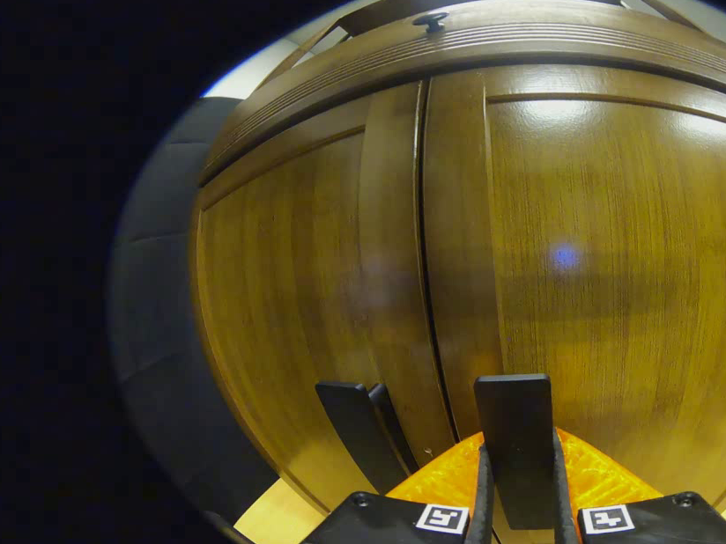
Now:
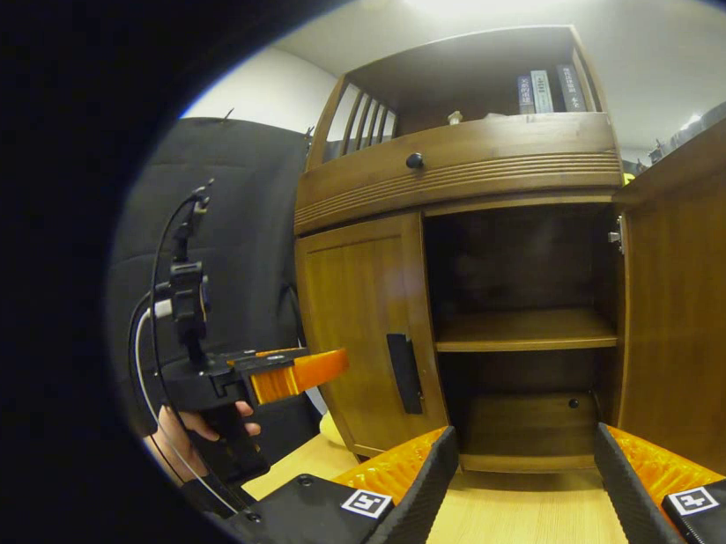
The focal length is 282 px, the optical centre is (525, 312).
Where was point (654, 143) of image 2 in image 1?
hidden
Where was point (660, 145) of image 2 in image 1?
hidden
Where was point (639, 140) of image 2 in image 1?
hidden
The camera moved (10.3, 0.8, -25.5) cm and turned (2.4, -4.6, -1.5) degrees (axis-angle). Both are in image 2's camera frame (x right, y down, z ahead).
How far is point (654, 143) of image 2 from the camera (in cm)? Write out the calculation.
Match in image 1: hidden, so can't triangulate
Depth by eye ≈ 124.0 cm
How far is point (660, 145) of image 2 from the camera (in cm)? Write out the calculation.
Match in image 1: hidden, so can't triangulate
Depth by eye ≈ 119.6 cm
